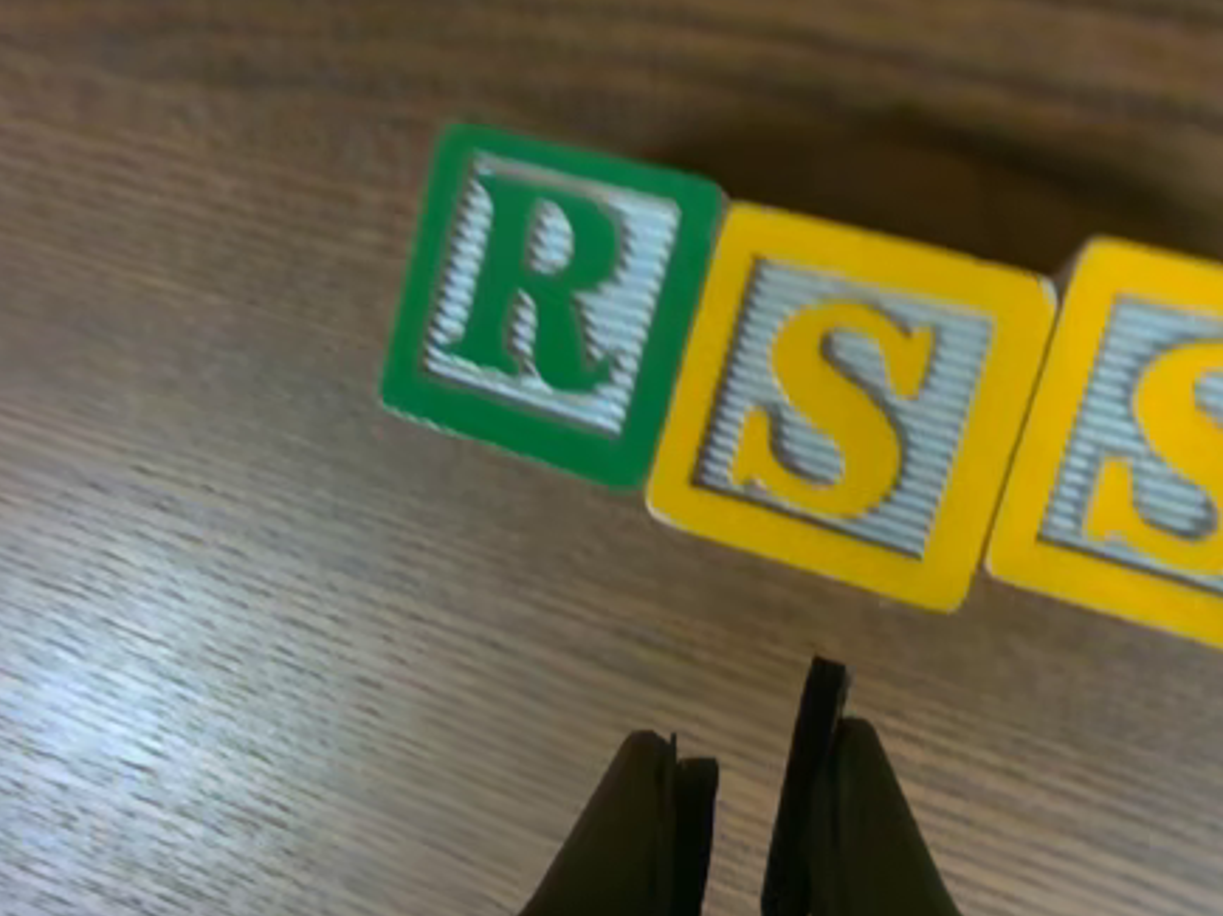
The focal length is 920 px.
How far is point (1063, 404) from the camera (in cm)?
7.8
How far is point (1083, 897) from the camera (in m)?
0.109
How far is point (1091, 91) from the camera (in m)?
0.104
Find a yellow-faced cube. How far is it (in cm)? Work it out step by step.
Location: (863, 348)
Endpoints: (803, 565), (897, 240)
Span in the image = sqrt((897 - 803)^2 + (565 - 240)^2) = 338 px
Actual span: about 3.0 cm
Depth = focal length * actual span / span in the image = 920 * 3.0 / 338 = 8.2 cm
